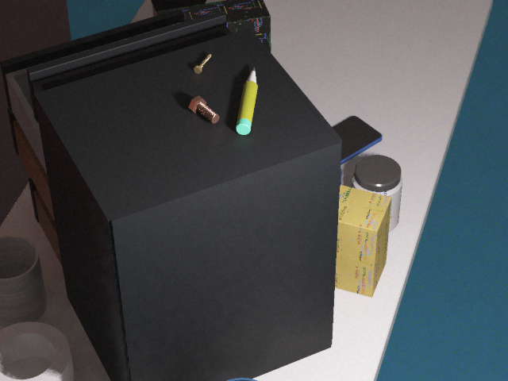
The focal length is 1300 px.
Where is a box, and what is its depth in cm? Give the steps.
Location: (361, 240)
Opposite edges: (357, 293), (366, 191)
Apparent span = sqrt((366 - 357)**2 + (293 - 191)**2) = 102 px
Actual span ~ 14.7 cm
Distance = focal length * actual span / apparent span = 1300 * 14.7 / 102 = 187.4 cm
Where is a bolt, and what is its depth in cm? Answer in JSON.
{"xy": [203, 109], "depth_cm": 149.5}
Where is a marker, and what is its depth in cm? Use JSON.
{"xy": [247, 105], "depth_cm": 149.5}
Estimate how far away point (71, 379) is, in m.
1.67
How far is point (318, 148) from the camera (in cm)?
146.5
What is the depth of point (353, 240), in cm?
172.3
